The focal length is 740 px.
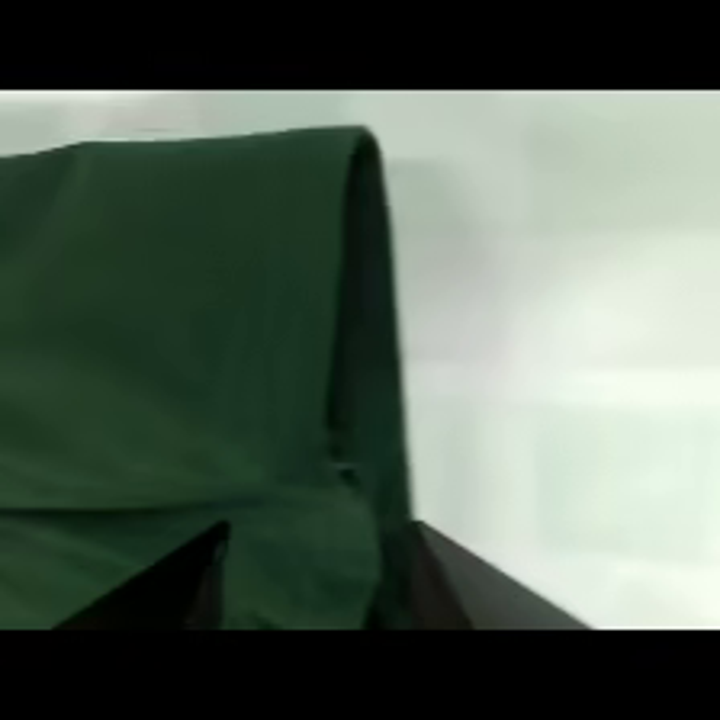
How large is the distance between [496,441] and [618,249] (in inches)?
2.34

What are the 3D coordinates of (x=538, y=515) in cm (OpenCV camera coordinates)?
(6.2, 3.2, 20.4)

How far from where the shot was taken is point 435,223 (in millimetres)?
186

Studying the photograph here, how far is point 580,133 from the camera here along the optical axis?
0.17 meters

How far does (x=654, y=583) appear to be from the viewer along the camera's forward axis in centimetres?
19.7

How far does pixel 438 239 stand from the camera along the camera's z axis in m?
0.19

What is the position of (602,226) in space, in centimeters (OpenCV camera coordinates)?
(6.7, -4.0, 17.0)

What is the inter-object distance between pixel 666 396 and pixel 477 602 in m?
0.07

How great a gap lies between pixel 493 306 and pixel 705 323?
4.8cm

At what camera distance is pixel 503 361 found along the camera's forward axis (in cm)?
19.2

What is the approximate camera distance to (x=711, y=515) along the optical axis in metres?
0.18

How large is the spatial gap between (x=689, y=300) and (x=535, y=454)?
55 mm

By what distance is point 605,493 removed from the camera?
0.637 ft

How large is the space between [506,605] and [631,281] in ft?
0.27

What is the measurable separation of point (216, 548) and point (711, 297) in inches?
4.98

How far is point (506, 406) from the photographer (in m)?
0.20

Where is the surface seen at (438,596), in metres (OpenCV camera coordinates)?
(0.028, 0.043, 0.162)

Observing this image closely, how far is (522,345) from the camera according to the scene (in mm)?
188
